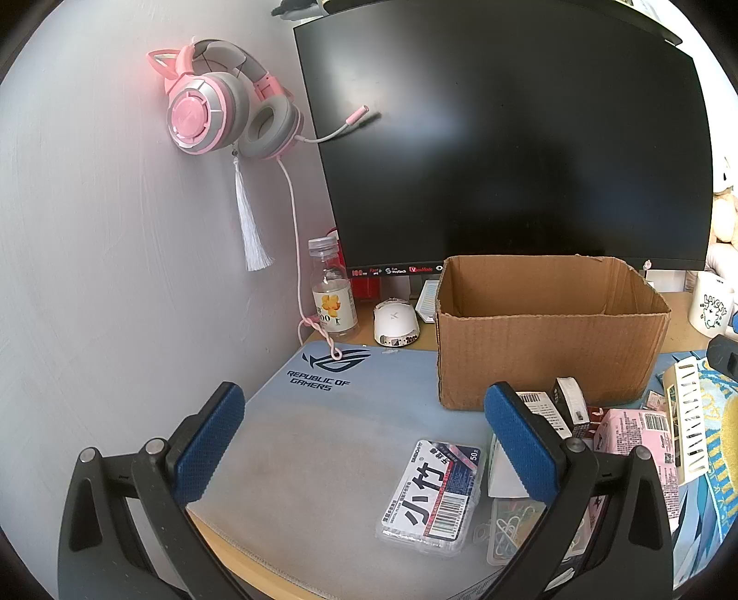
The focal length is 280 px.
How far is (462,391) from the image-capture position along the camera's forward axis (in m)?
0.229

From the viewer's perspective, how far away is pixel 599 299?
27.8 cm

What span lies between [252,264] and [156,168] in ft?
0.574

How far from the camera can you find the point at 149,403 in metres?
0.222

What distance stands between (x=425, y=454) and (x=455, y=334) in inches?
3.65

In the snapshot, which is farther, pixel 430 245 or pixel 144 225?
pixel 430 245

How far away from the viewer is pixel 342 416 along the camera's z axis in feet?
0.885

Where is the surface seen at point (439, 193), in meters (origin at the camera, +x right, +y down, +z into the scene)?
(0.084, -0.124, 0.301)

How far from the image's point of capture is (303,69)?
0.832ft

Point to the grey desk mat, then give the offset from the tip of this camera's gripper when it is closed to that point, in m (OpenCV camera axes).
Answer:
[305, 443], offset (-0.057, 0.098, 0.111)

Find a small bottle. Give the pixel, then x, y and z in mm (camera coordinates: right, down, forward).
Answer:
(332, 296), at (-44, -9, 384)

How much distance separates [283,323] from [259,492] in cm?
25.6

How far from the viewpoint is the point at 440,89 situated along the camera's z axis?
237mm

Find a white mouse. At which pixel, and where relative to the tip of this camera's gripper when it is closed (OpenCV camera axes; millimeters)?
[395,321], offset (41, -10, 249)

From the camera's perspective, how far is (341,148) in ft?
0.987

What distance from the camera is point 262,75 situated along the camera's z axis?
0.307 metres

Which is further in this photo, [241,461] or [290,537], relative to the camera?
[241,461]

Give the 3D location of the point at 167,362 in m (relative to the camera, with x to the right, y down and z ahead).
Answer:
(-0.212, 0.064, 0.247)

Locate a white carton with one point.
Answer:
[544, 411]

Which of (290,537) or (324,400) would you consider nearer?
(290,537)

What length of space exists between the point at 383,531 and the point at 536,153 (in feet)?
1.209
